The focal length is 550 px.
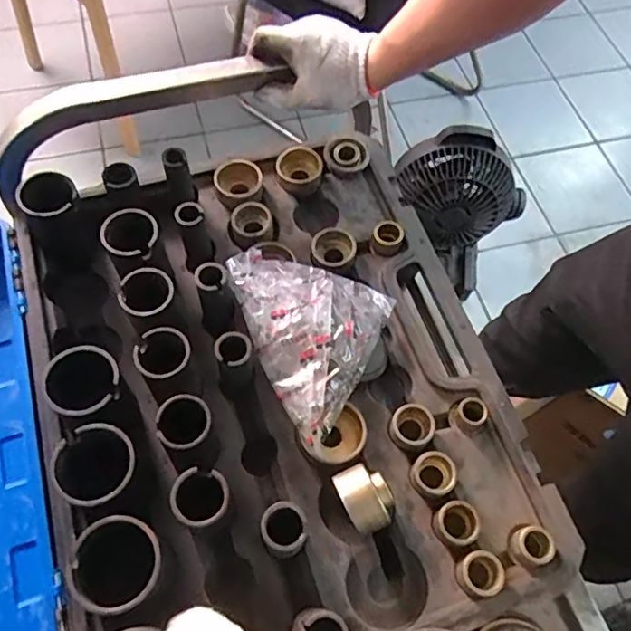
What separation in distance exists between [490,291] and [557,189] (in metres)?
0.502

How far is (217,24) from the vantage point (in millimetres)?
2128

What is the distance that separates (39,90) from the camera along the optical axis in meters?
1.944

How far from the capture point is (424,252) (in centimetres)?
58.9

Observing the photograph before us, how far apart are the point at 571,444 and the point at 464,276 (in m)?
0.561

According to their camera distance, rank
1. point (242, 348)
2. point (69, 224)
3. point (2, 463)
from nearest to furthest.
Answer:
point (242, 348) → point (2, 463) → point (69, 224)

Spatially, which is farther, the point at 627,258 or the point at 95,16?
the point at 95,16

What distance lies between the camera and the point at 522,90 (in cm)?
186.1

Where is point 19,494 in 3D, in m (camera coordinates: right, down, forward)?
(-0.275, 0.167, 0.504)

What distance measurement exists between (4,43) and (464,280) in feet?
6.679

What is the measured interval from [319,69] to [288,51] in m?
0.038

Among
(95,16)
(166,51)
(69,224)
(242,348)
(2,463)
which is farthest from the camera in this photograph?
(166,51)

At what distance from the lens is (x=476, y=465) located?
0.500m

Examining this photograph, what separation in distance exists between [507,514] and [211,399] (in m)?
0.292

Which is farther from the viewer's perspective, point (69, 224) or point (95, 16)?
point (95, 16)

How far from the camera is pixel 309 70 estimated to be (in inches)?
22.27

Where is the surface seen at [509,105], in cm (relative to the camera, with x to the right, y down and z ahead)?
(64.0, -69.2, 185.3)

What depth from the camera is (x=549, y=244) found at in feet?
5.382

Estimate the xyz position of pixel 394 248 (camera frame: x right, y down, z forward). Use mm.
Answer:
(84, -71, 593)

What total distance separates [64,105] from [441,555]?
0.551 metres

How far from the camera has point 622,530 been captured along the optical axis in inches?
26.52

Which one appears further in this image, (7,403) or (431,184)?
(431,184)

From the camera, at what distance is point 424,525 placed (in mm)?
471
